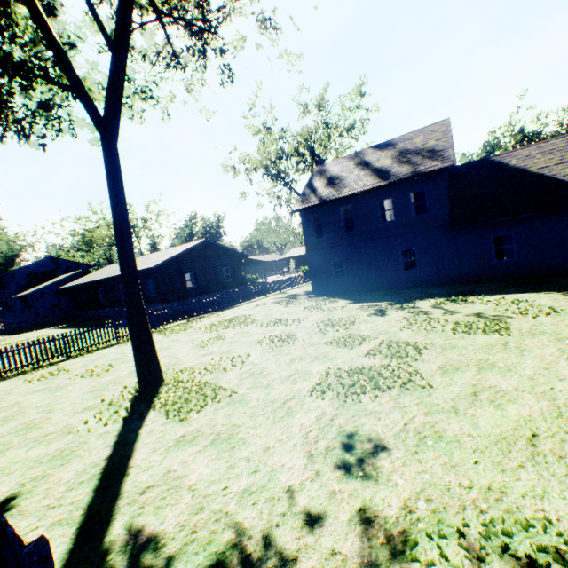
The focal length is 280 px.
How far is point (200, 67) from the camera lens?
1084cm

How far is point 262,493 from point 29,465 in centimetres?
474

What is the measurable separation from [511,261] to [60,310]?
4857 centimetres

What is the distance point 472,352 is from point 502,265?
12.4 m

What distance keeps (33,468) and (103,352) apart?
10.1 m

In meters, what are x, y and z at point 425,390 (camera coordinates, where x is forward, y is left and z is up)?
(5.56, -2.77, -2.09)

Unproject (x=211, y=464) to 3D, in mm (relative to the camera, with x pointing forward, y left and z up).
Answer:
(4441, 1131, -2824)

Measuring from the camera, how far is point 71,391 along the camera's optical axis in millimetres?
9055

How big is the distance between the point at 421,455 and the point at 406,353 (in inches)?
149

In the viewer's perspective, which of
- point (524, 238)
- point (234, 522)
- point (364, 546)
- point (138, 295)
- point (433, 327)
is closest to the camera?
point (364, 546)

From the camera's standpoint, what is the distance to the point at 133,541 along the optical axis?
10.9 feet

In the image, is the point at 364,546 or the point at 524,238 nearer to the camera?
the point at 364,546

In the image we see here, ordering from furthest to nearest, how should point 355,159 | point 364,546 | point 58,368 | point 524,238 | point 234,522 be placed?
1. point 355,159
2. point 524,238
3. point 58,368
4. point 234,522
5. point 364,546

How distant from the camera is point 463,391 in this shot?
5.30m

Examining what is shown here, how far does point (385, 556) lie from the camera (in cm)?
271

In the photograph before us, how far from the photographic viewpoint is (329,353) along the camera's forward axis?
859cm

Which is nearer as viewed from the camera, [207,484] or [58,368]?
[207,484]

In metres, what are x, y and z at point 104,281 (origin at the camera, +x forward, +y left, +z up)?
(31.89, 20.18, 0.25)

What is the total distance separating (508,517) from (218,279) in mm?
29556

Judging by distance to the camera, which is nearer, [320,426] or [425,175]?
[320,426]

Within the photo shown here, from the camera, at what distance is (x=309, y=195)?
2320cm

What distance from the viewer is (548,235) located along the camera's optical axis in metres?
14.9

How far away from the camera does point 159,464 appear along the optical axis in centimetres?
466
